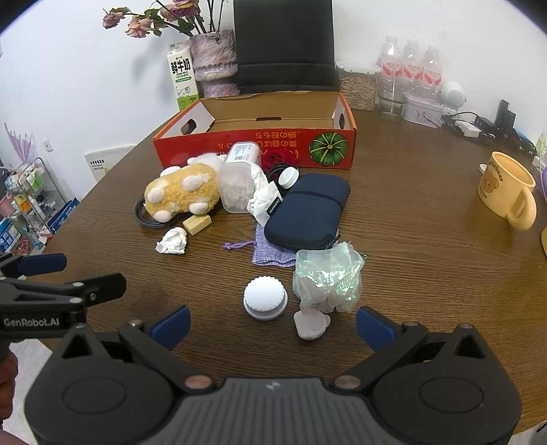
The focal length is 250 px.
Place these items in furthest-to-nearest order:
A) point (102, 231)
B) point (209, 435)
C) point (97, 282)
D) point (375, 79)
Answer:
point (375, 79), point (102, 231), point (97, 282), point (209, 435)

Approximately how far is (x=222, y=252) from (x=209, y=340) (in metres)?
0.106

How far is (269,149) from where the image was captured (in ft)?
1.212

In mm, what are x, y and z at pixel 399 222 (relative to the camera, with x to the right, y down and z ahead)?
(161, -32, 299)

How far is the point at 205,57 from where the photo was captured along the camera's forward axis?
52.6cm

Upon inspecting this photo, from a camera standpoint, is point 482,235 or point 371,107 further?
point 371,107

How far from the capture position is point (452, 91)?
1.555 feet

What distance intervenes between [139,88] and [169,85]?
148 mm

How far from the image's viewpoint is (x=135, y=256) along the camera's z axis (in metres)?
0.297

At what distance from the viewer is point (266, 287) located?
234 mm

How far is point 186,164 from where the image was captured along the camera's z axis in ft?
1.339

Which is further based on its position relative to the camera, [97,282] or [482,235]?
[482,235]

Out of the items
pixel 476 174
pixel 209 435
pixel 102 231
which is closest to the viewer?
pixel 209 435

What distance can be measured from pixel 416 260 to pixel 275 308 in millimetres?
170

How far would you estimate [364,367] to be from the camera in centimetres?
6.3

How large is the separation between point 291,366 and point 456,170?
455mm

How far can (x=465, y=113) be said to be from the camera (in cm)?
52.5

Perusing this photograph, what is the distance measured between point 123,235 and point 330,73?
1.915 ft

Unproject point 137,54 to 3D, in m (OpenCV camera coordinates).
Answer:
(-0.501, -0.705, 0.624)

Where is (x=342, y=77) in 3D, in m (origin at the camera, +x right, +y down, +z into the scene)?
(0.170, -0.429, 0.524)

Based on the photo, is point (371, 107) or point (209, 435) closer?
point (209, 435)

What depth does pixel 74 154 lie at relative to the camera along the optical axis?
41.21 inches

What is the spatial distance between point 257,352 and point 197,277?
0.109m
